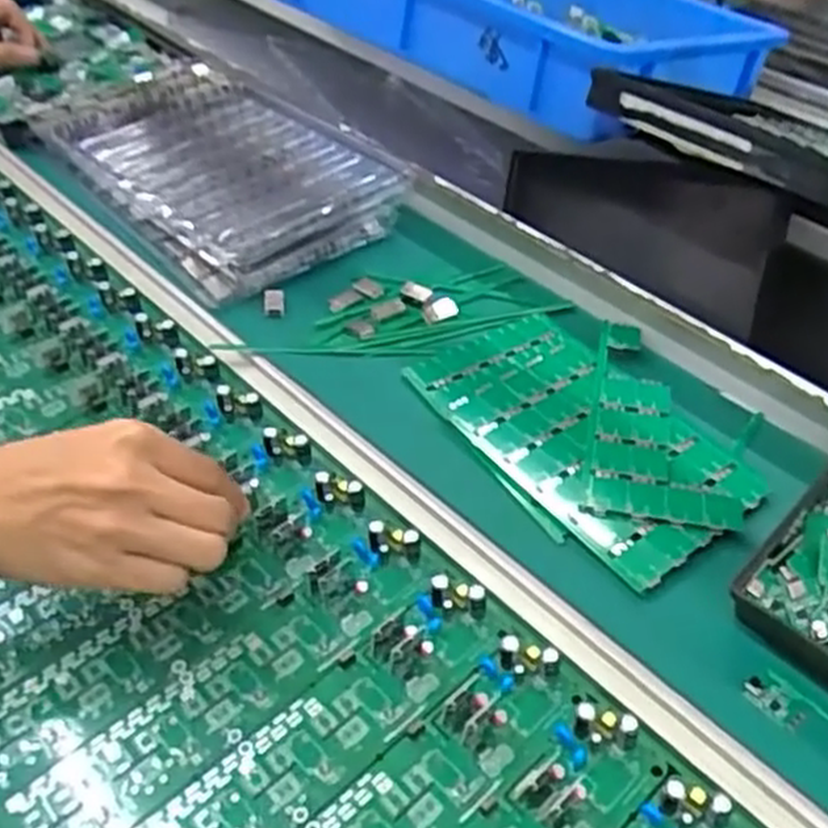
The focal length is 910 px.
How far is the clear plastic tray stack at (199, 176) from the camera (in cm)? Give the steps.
Edge pixels: (35, 125), (408, 188)
True size ≈ 29.3 cm
Size in pixels = sqrt((408 - 35)^2 + (188 - 125)^2) = 378 px
Distance = focal length * true size / size in pixels = 910 * 29.3 / 378 = 70.5 cm
